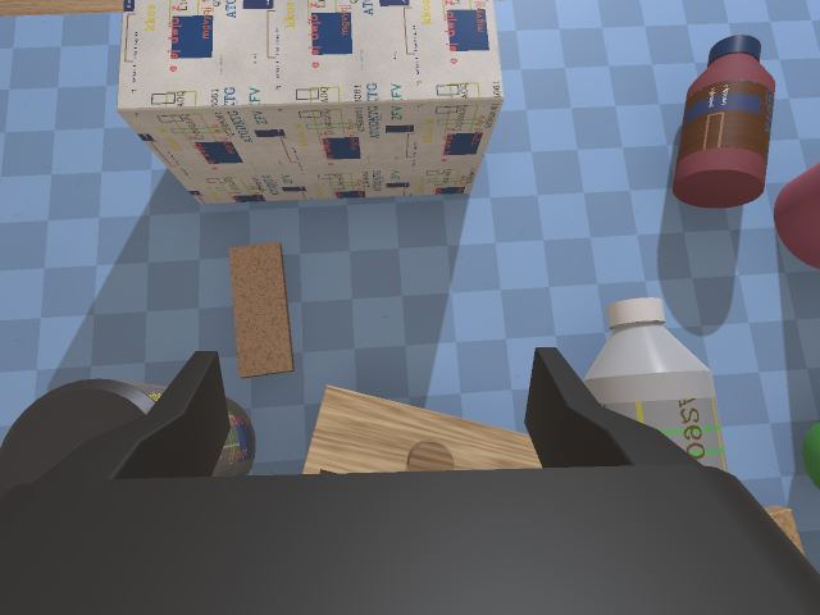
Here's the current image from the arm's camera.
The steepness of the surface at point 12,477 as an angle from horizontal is 0 degrees.
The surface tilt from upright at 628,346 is 37 degrees.
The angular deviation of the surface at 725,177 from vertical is 0 degrees.
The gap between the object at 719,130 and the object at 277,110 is 12.8cm.
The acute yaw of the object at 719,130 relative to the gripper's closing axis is 75 degrees.
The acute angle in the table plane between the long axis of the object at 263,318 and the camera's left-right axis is 82 degrees.
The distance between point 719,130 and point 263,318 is 29.9cm.
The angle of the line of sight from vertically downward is 12 degrees.
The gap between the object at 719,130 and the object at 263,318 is 25.5cm.
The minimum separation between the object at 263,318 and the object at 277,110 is 3.1cm.
